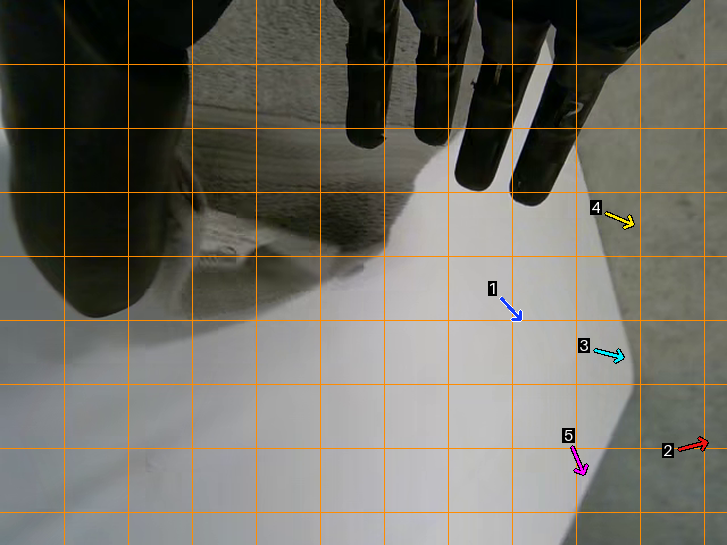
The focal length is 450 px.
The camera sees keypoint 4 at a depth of 0.618 metres.
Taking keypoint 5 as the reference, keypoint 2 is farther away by 0.144 metres.
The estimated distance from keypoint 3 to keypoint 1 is 0.313 metres.
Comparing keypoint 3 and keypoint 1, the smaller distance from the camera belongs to keypoint 1.
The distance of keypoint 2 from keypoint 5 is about 0.286 metres.
